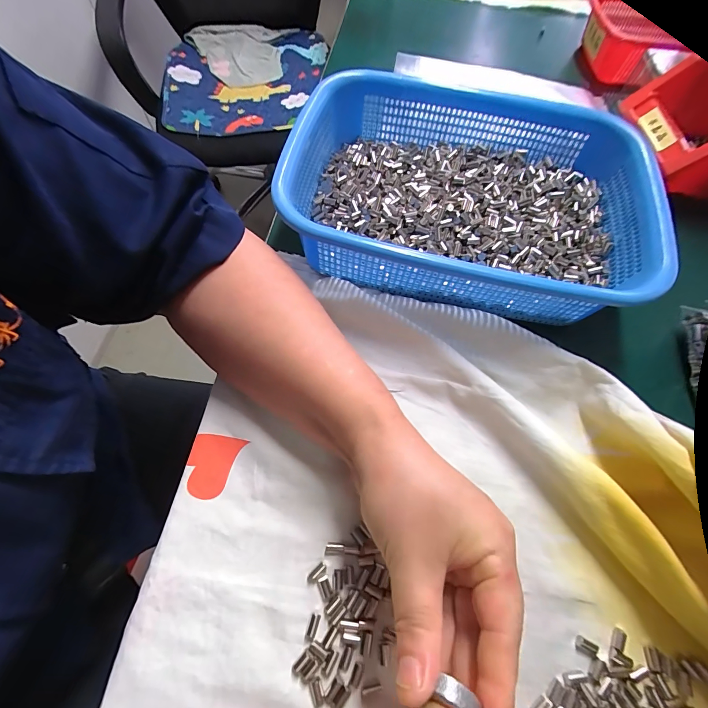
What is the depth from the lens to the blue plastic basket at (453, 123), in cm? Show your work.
Edges: (272, 174), (677, 246)
Actual size across the view ~ 34.5 cm
Apparent size = sqrt((677 - 272)**2 + (246 - 174)**2) = 411 px
Focal length ~ 350 px
Distance = focal length * actual size / apparent size = 350 * 34.5 / 411 = 29.4 cm
